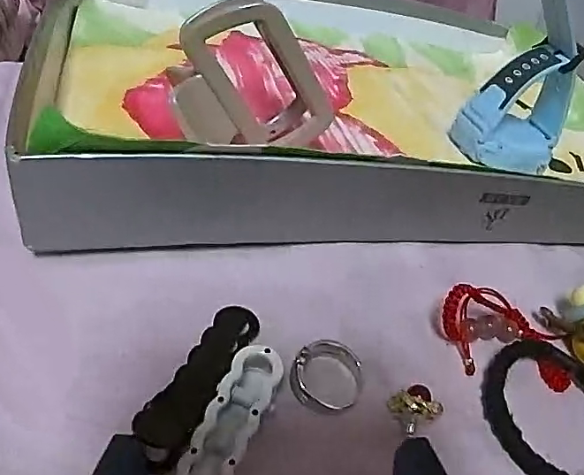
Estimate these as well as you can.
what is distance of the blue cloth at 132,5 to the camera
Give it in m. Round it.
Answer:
can't see any blue cloth
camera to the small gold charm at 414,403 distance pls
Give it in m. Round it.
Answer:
0.14 meters
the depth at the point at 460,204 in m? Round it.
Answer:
0.19 meters
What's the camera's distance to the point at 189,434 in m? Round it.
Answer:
0.12 meters
